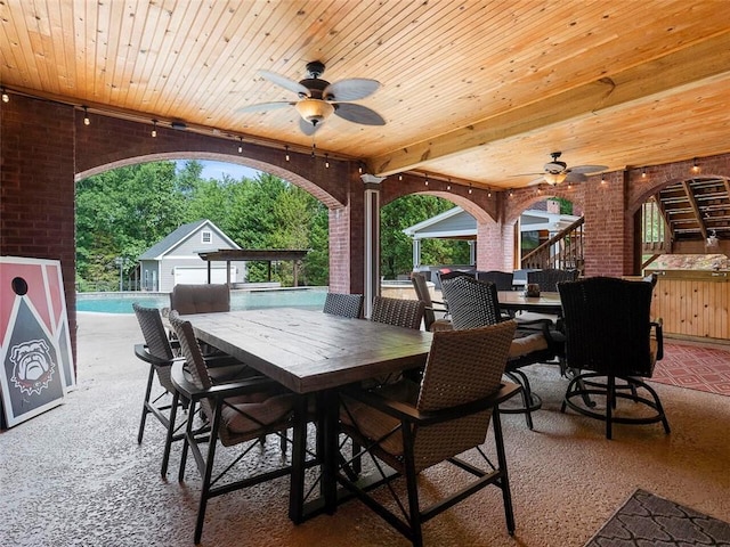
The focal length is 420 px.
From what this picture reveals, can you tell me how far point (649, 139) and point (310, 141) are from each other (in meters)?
4.33

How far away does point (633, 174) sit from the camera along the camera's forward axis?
270 inches

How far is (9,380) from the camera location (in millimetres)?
3082

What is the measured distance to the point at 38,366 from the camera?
3.36 metres

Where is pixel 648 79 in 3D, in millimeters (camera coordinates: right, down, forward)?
(2222, -1524, 3301)

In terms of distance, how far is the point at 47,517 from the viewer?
6.44ft

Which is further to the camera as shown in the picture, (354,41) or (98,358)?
(98,358)

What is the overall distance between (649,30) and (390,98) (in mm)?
2060

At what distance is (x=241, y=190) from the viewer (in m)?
23.4

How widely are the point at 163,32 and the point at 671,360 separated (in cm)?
594

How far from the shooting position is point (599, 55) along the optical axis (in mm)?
3189

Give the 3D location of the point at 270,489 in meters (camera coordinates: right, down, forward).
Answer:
(-0.49, 1.14, 2.21)

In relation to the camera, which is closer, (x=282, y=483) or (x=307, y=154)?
(x=282, y=483)

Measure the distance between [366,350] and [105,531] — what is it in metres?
1.40

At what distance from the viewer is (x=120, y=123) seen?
4500mm

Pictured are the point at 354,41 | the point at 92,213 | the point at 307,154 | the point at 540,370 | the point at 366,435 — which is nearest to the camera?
the point at 366,435

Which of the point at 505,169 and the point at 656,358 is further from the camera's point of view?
the point at 505,169

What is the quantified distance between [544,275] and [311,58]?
406cm

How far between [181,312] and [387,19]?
3.03 m

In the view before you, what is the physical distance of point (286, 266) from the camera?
768 inches

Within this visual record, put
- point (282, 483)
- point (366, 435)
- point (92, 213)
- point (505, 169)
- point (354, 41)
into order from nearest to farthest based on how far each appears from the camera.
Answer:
point (366, 435) < point (282, 483) < point (354, 41) < point (505, 169) < point (92, 213)

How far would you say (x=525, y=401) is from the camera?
10.2 feet

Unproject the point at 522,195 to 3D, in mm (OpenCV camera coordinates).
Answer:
(3171, -1568, 8453)
